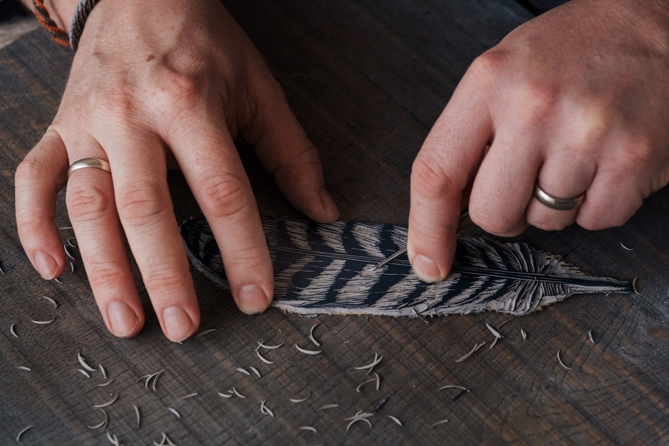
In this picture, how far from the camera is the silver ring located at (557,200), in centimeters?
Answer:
approx. 26.3 centimeters
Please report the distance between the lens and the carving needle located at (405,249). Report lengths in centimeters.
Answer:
approx. 30.4 centimeters
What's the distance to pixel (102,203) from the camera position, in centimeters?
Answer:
approx. 28.0 centimeters
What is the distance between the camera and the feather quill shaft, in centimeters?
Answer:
approx. 29.8 centimeters
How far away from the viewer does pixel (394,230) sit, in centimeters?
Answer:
approx. 31.3 centimeters
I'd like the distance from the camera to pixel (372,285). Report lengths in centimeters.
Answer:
approx. 29.7 centimeters
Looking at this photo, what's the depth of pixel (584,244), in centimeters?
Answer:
approx. 31.0 centimeters
